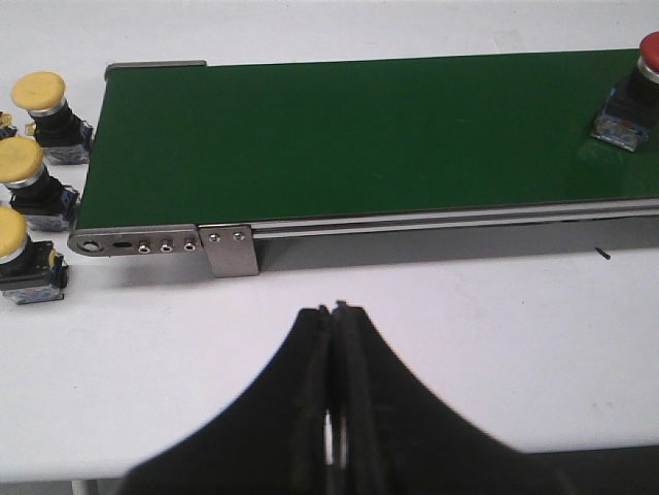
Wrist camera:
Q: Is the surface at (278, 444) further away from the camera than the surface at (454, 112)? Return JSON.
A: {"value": false}
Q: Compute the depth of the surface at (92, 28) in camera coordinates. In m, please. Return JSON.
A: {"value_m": 0.532}
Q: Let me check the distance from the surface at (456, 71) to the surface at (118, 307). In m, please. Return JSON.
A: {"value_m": 0.317}
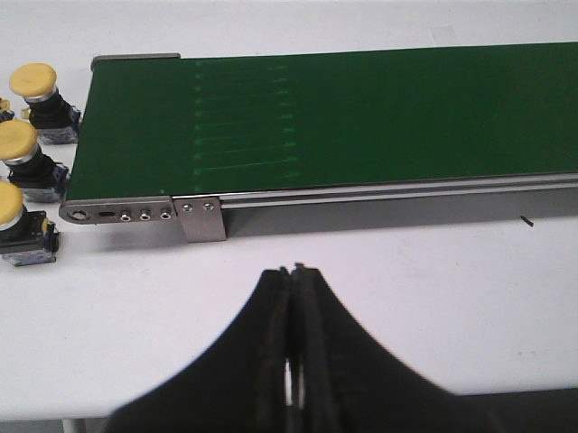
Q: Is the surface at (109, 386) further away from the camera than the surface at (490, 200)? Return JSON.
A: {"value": false}
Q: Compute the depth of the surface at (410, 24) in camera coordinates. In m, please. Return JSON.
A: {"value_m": 0.553}
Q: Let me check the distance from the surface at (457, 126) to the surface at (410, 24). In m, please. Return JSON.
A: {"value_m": 0.241}
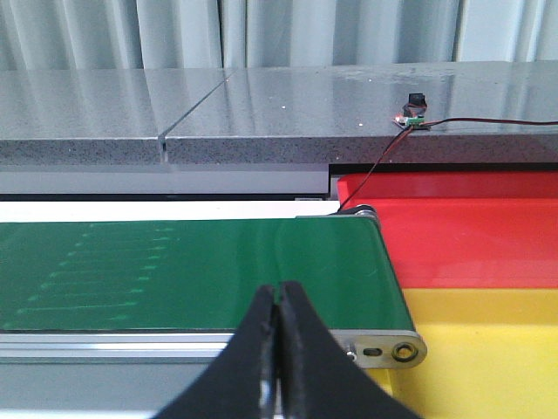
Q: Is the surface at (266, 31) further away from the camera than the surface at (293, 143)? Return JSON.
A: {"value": true}
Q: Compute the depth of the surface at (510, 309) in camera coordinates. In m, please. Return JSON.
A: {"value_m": 0.362}
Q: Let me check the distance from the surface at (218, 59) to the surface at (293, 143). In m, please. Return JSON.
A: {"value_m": 0.717}
